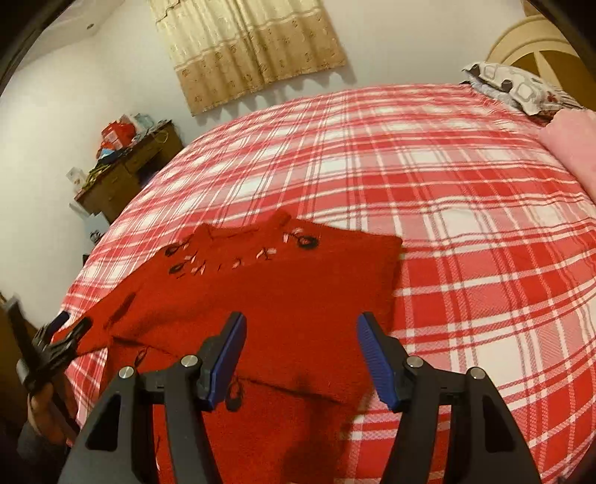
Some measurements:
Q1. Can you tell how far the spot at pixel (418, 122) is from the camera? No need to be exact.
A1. Roughly 43 centimetres.

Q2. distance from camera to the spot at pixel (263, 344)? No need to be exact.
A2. Roughly 19 centimetres.

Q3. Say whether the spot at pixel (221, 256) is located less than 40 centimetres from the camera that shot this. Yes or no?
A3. Yes.

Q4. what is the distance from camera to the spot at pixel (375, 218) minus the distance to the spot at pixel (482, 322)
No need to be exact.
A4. Roughly 12 centimetres.

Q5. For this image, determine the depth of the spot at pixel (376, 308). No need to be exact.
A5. Roughly 18 centimetres.

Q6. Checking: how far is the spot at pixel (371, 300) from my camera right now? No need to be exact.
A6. Roughly 19 centimetres.

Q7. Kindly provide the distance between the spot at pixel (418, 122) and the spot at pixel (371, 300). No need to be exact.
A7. Roughly 49 centimetres.

